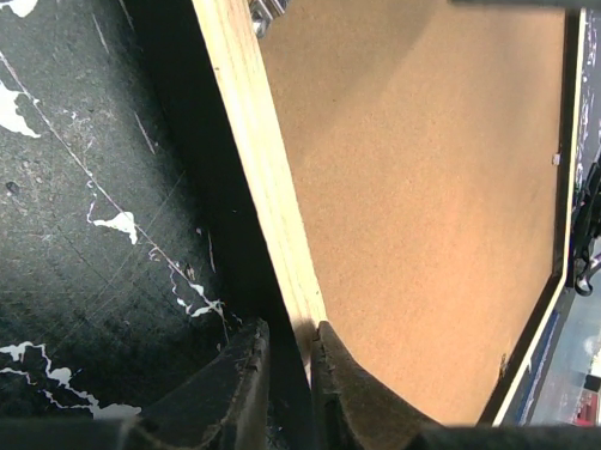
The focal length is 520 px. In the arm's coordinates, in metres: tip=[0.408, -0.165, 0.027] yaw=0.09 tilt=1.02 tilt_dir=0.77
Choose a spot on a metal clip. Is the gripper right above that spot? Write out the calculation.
Metal clip: pixel (271, 1)
Spot straight below the gripper: (286, 328)
Error right in the image ~ -0.002 m
Error up in the image ~ 0.086 m
Image right, in the arm's axes = (cos(yaw), sin(yaw)) = (cos(0.09), sin(0.09)) = (0.996, 0.090)
Image up, in the arm's axes = (-sin(yaw), cos(yaw)) = (-0.090, 0.996)
Move = error right * image right + error up * image up = -0.002 * (0.996, 0.090) + 0.086 * (-0.090, 0.996) = (-0.010, 0.085) m
Goal = tip + move = (0.408, -0.165) + (-0.010, 0.085) = (0.398, -0.080) m
Distance to move = sqrt((-0.010)**2 + 0.085**2) = 0.086 m
Lined up (within 0.02 m)? 0.086 >= 0.02, so no
